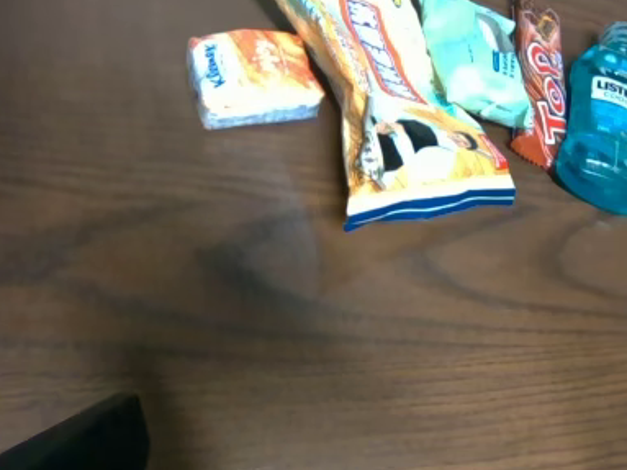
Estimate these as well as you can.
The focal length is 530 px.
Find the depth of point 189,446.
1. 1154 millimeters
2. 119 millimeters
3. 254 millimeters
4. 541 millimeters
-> 3.
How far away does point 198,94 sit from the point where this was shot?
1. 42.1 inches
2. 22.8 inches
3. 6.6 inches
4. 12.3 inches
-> 4.
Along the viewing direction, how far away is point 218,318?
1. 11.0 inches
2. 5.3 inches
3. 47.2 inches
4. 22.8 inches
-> 1.
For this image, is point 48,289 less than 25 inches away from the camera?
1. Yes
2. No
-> 1.
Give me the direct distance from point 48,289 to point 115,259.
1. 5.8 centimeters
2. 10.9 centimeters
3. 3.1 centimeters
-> 3.
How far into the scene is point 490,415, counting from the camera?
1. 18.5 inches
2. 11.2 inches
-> 2.
